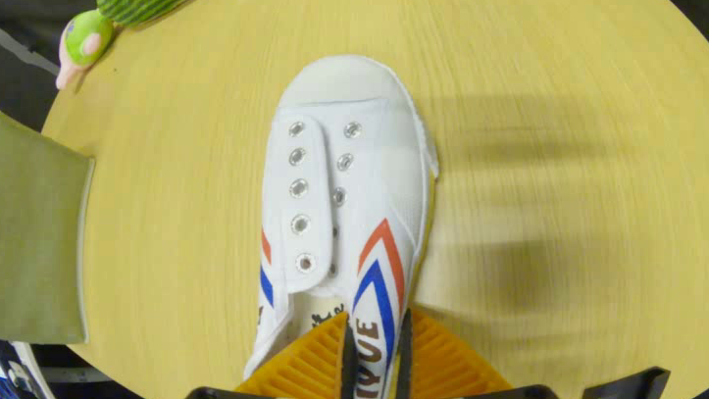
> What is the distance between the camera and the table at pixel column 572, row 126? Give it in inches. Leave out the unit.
6.2
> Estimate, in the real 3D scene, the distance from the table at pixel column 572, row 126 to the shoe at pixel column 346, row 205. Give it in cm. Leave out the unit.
14.6
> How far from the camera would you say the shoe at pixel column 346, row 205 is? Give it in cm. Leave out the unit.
14.0
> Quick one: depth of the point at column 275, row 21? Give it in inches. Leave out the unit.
10.7
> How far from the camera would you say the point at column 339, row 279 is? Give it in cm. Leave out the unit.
14.2
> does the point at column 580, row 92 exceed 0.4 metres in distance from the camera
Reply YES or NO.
NO
